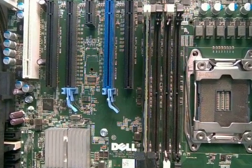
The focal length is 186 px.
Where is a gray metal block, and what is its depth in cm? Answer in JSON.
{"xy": [66, 147], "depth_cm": 18.9}
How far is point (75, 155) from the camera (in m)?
0.19
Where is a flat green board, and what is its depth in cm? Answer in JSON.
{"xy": [128, 126], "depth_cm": 19.4}
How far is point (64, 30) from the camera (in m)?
0.20
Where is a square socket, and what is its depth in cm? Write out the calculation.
Pixel: (223, 96)
Edges: (223, 143), (225, 59)
Size in pixels = sqrt((225 - 223)**2 + (143 - 59)**2) = 84 px
Actual size ~ 8.4 cm
Depth = focal length * actual size / size in pixels = 186 * 8.4 / 84 = 18.6 cm
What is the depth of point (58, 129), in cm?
18.9
